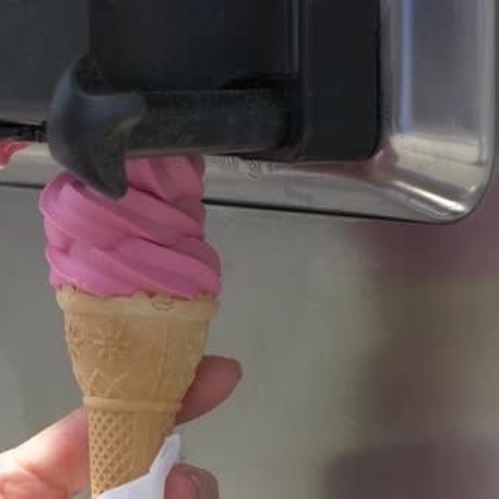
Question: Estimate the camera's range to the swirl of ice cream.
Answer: 67.2 centimetres

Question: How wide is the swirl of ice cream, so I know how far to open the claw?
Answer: 5.2 centimetres

